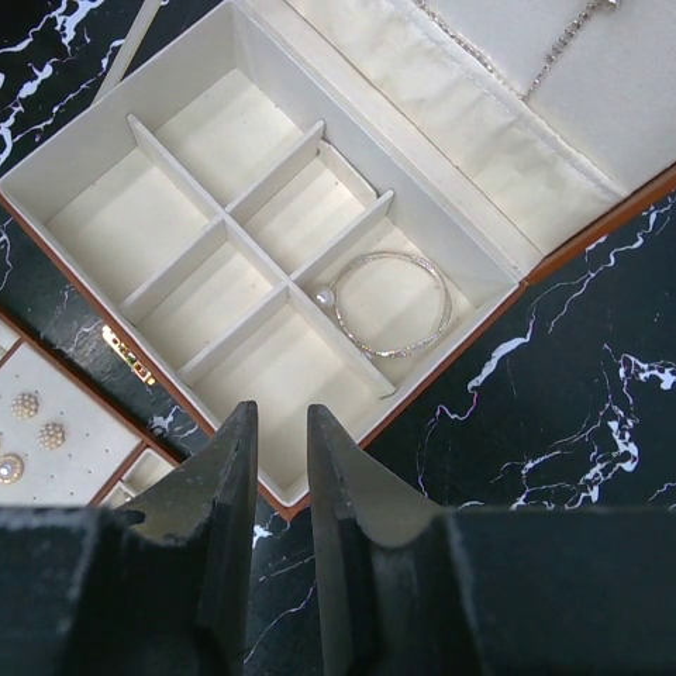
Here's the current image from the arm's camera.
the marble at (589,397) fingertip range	10 in
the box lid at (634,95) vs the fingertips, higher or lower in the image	higher
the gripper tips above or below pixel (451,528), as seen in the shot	above
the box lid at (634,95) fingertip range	7 in
